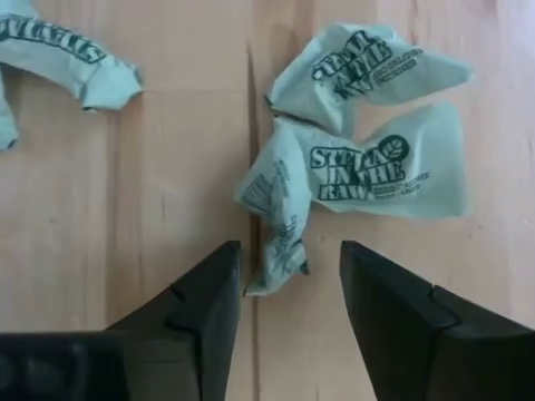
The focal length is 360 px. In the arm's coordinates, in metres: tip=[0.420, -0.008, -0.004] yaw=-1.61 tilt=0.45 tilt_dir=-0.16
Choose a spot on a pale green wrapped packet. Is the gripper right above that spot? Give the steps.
Pale green wrapped packet: pixel (357, 167)
Going straight down, the gripper lands at: (299, 259)
Offset right in the picture ≈ 0.017 m
Offset up in the picture ≈ 0.028 m
Picture right, in the arm's axes = (cos(yaw), sin(yaw)) = (cos(-1.61), sin(-1.61)) = (-0.039, -0.999)
Picture up, in the arm's axes = (-sin(yaw), cos(yaw)) = (0.999, -0.039)
Move = offset right · picture right + offset up · picture up = 0.017 · (-0.039, -0.999) + 0.028 · (0.999, -0.039) = (0.027, -0.018) m
Goal = tip + move = (0.420, -0.008) + (0.027, -0.018) = (0.447, -0.026) m
Distance to move = √(0.027² + (-0.018)²) = 0.032 m
Lined up (within 0.02 m)? 0.032 ≥ 0.02, so no
